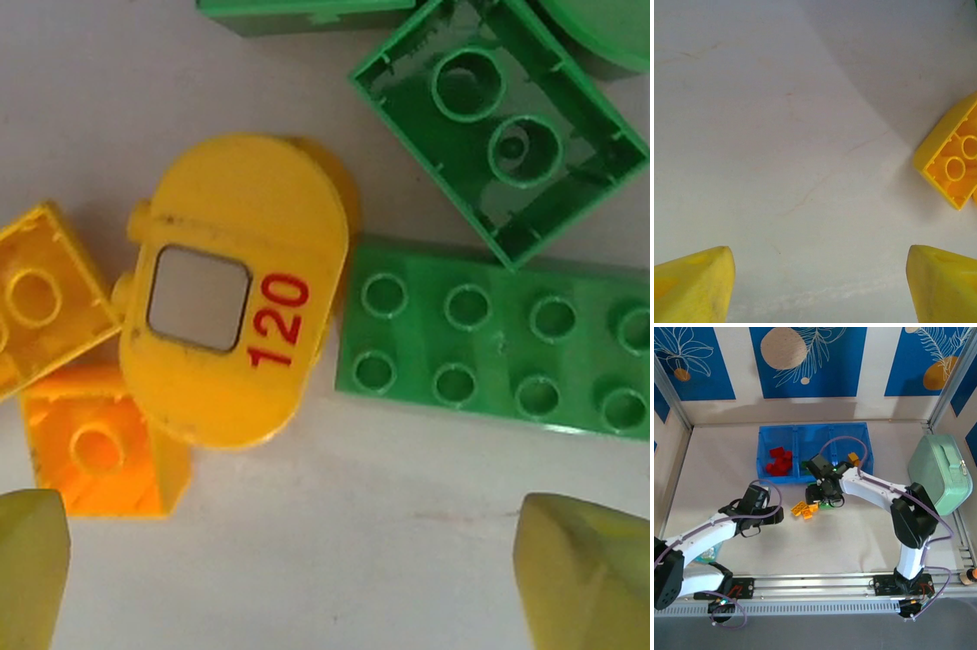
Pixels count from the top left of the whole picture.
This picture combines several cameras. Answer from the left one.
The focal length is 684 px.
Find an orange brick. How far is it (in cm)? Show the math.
Pixel: (97, 445)
Edges: (106, 364), (106, 515)
Size in pixels = 515 - 364 = 151 px
Real size ≈ 3.5 cm
Depth = focal length × real size / size in pixels = 684 × 3.5 / 151 = 15.9 cm
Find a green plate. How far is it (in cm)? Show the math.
Pixel: (515, 337)
Edges: (499, 417), (518, 269)
Size in pixels = √((518 - 499)² + (417 - 269)²) = 149 px
Real size ≈ 3.0 cm
Depth = focal length × real size / size in pixels = 684 × 3.0 / 149 = 13.8 cm
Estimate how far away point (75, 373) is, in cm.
15.2
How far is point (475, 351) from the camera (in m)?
0.134
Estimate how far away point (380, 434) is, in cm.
16.3
